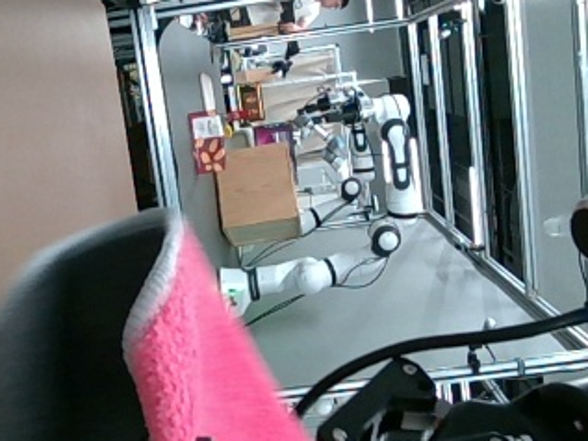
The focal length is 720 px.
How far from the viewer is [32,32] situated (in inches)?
36.28

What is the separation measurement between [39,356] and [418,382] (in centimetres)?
15.3

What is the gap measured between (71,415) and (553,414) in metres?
0.17

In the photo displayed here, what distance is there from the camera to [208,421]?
0.546ft

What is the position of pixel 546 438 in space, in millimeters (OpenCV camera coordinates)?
(84, 73, 251)

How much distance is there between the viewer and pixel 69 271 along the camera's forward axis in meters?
0.19

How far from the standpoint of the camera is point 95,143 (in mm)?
1176

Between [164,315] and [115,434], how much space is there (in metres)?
0.04

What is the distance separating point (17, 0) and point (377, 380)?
788mm

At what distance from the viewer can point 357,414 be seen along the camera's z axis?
0.850 feet

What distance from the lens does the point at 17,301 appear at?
189mm

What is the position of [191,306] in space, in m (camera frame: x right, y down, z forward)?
(-0.024, 0.020, 0.168)

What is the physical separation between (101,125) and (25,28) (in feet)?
1.17

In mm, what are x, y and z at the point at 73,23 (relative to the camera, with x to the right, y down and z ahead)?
(-360, -323, 1138)

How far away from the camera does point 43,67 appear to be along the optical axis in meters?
0.95

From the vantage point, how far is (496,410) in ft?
0.88

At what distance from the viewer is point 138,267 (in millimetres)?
189
